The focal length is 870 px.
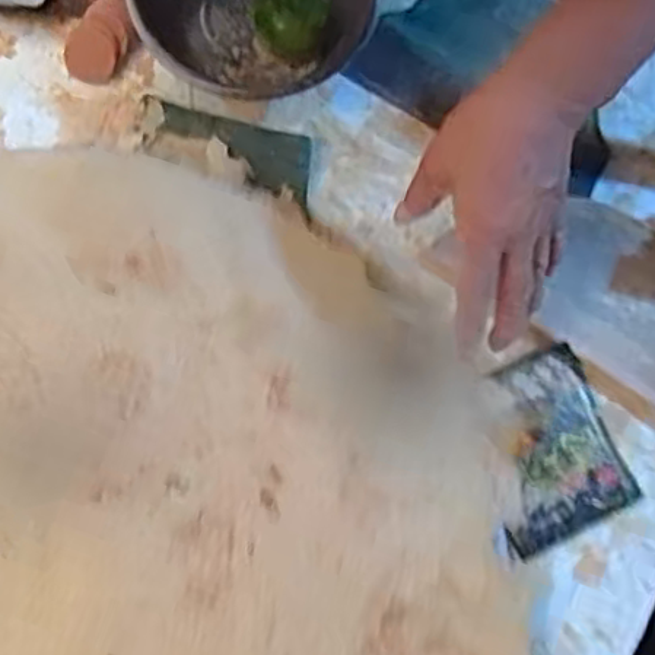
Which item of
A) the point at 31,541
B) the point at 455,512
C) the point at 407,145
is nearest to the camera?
the point at 31,541

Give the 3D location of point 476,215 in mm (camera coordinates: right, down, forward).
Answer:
(78, -61, 477)

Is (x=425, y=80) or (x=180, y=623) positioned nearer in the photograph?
(x=180, y=623)

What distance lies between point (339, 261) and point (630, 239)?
0.692 feet

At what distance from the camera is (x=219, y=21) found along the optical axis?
60.1 cm

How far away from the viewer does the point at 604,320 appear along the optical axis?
60.7cm

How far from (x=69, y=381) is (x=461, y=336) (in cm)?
22.8

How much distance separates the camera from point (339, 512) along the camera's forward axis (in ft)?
1.761

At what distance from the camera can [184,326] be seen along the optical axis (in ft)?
1.693

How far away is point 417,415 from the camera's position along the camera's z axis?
55.3 cm

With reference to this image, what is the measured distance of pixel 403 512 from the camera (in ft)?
1.782

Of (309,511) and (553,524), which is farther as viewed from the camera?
(553,524)

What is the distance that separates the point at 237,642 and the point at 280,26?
391 millimetres

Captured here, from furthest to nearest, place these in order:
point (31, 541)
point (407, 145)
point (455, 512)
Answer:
point (407, 145) → point (455, 512) → point (31, 541)

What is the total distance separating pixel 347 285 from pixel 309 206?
0.083 meters

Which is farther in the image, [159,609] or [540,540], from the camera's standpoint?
[540,540]

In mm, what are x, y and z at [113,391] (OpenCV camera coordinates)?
(-127, 38, 503)

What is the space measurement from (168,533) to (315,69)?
0.327 metres

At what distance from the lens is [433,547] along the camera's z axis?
54.2 cm

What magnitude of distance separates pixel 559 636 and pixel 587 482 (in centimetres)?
9.8

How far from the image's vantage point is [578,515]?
1.975 feet

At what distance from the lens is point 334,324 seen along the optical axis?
0.541m

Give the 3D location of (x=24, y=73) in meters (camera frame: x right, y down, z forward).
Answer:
(-0.204, -0.172, 0.551)
